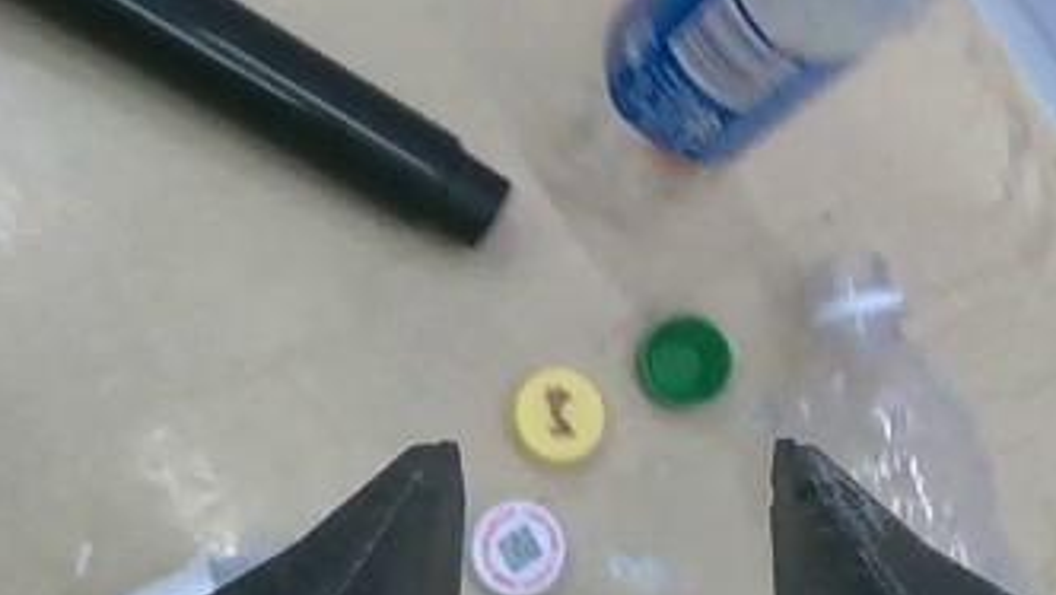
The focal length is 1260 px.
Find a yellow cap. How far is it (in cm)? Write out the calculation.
Position in the image: (555, 415)
Opposite edges: (559, 367), (559, 462)
Size in the image = 462 - 367 = 95 px
Physical size: about 2.9 cm
Depth = focal length * physical size / size in the image = 1260 * 2.9 / 95 = 38.5 cm
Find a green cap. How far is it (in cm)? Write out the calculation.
Position in the image: (682, 357)
Opposite edges: (637, 362), (729, 362)
Size in the image = 729 - 637 = 92 px
Physical size: about 3.0 cm
Depth = focal length * physical size / size in the image = 1260 * 3.0 / 92 = 41.1 cm
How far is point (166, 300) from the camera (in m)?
0.362
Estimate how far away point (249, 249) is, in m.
0.374
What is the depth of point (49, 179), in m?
0.358
